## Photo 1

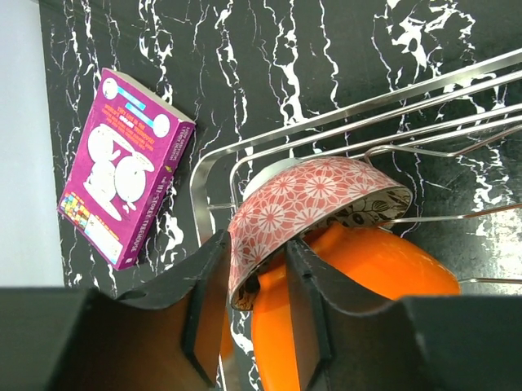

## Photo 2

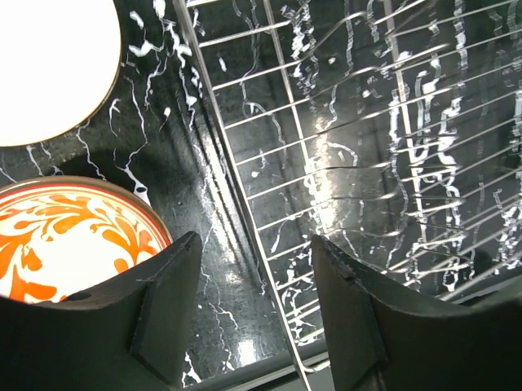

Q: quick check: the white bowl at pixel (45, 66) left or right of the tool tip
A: left
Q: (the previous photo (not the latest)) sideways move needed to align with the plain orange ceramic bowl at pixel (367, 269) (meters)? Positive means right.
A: +0.055
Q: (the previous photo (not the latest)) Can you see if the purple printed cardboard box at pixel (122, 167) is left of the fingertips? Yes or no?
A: yes
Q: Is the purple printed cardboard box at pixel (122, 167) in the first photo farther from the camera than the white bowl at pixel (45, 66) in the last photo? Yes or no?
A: yes
